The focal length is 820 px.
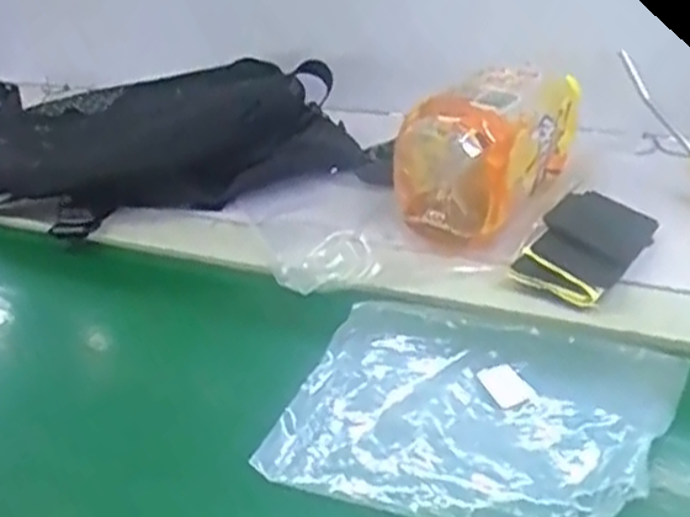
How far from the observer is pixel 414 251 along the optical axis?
563 mm

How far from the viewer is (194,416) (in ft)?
2.352

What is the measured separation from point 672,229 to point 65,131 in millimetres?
410

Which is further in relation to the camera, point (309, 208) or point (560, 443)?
point (309, 208)

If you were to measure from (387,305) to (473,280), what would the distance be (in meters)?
0.060

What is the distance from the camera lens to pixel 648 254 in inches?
21.81

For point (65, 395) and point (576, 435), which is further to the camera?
point (65, 395)

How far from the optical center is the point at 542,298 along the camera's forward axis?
52.3 cm

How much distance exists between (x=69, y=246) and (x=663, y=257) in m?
0.424

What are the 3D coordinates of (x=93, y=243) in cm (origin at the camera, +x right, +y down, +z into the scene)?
(-19.0, -1.2, 61.5)

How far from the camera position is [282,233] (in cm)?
62.3

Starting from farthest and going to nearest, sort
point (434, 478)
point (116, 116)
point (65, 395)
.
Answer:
point (65, 395) → point (116, 116) → point (434, 478)

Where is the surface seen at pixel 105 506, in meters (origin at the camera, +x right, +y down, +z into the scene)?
(-0.214, 0.222, 0.728)

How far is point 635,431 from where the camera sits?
417 millimetres

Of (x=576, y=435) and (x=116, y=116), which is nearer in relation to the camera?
(x=576, y=435)

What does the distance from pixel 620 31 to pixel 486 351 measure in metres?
0.582

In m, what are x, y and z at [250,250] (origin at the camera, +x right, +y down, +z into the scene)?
(-0.071, -0.006, 0.616)

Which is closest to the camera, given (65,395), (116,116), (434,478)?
(434,478)

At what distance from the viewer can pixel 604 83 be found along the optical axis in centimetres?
95.6

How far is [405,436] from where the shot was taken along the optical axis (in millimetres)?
432

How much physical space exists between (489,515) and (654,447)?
90 millimetres

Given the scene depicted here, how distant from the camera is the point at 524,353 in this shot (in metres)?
0.479

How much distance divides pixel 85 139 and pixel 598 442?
0.368m
